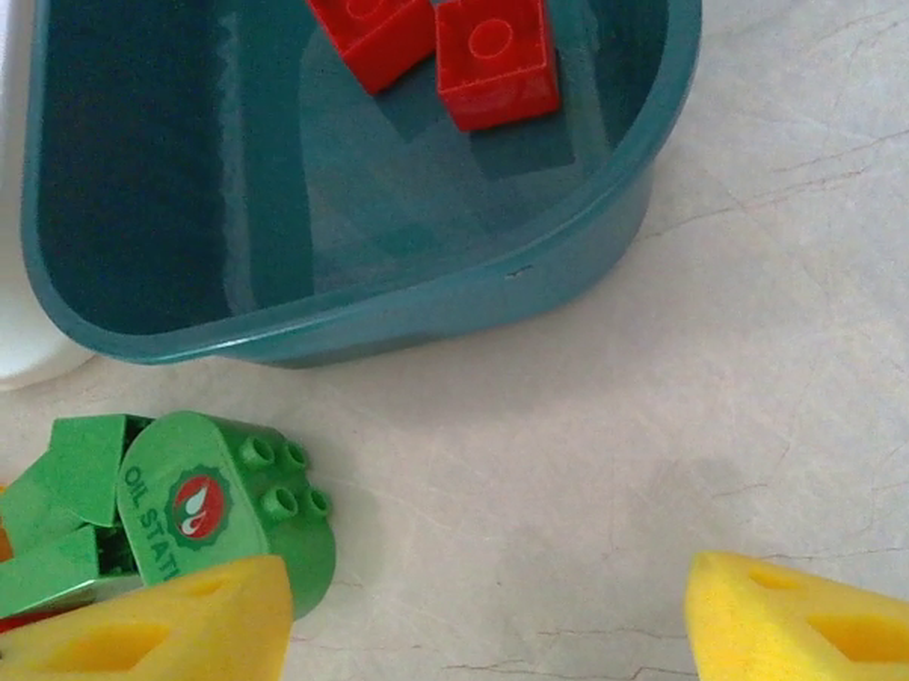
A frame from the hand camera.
how far from the printed green lego at 197,503 are the gripper tips right now -> About 9.7 cm.
